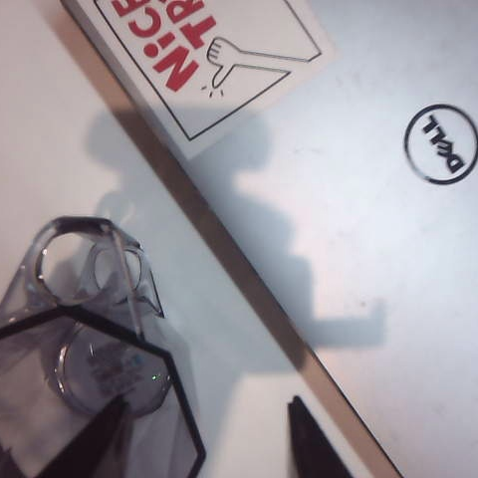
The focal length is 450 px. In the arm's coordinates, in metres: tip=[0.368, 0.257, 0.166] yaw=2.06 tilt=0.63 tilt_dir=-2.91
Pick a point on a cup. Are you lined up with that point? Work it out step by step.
Cup: at (68, 388)
Going straight down, the gripper lands at: (189, 323)
Offset right in the image ≈ -0.058 m
Offset up in the image ≈ -0.033 m
Image right, in the arm's axes = (cos(yaw), sin(yaw)) = (cos(2.06), sin(2.06)) = (-0.470, 0.883)
Image up, in the arm's axes = (-sin(yaw), cos(yaw)) = (-0.883, -0.470)
Move = offset right · image right + offset up · image up = -0.058 · (-0.470, 0.883) + (-0.033) · (-0.883, -0.470) = (0.056, -0.036) m
New position = tip + move = (0.368, 0.257) + (0.056, -0.036) = (0.424, 0.221) m
Distance to move = √(0.056² + (-0.036)²) = 0.067 m
Lined up (within 0.02 m)? 0.067 ≥ 0.02, so no
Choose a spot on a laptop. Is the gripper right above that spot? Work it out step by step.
Laptop: at (406, 229)
Going straight down, the gripper lands at: (189, 323)
Offset right in the image ≈ 0.105 m
Offset up in the image ≈ 0.050 m
Image right, in the arm's axes = (cos(yaw), sin(yaw)) = (cos(2.06), sin(2.06)) = (-0.470, 0.883)
Image up, in the arm's axes = (-sin(yaw), cos(yaw)) = (-0.883, -0.470)
Move = offset right · image right + offset up · image up = 0.105 · (-0.470, 0.883) + 0.050 · (-0.883, -0.470) = (-0.093, 0.069) m
New position = tip + move = (0.368, 0.257) + (-0.093, 0.069) = (0.275, 0.326) m
Distance to move = √((-0.093)² + 0.069²) = 0.116 m
Lined up (within 0.02 m)? 0.116 ≥ 0.02, so no
